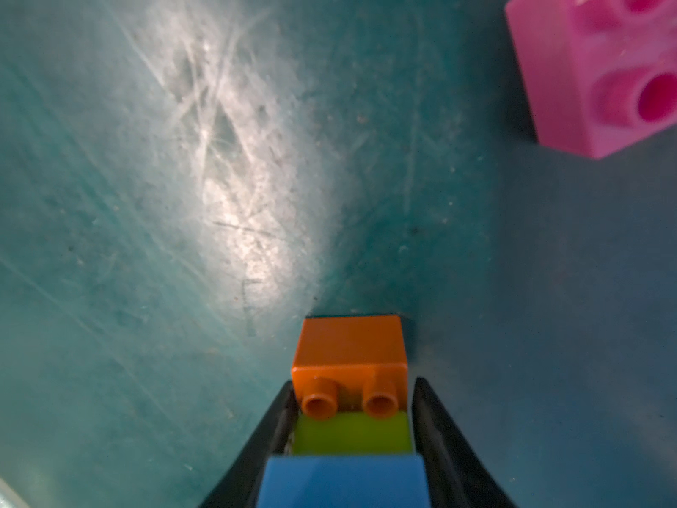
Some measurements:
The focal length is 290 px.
Query: What up/down adjustment of the end effector, in its own frame, centers it on the loose pink brick @ (629,79), in inches?
Result: Nudge it 3.5 inches up.
Query: How far into the scene is the lime green brick @ (352,437), counting from the camera, in inches?
Result: About 2.9 inches from the camera.
Query: Give the straight-line distance between the orange brick @ (350,348) and the tool tip. Give it in inches.
Result: The orange brick @ (350,348) is 1.1 inches away.
Query: Distance from the end of the fingers to the blue brick @ (343,481), please. Give it in inches.
Result: approx 1.5 inches
Query: What is the lateral distance, with direction, from the gripper tips to the loose pink brick @ (629,79), in inches?
Result: About 1.7 inches right, I think.
